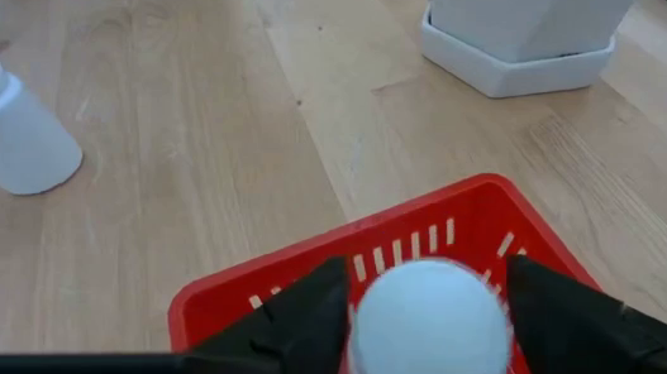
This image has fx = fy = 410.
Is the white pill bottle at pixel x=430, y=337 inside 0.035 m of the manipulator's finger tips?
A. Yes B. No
A. Yes

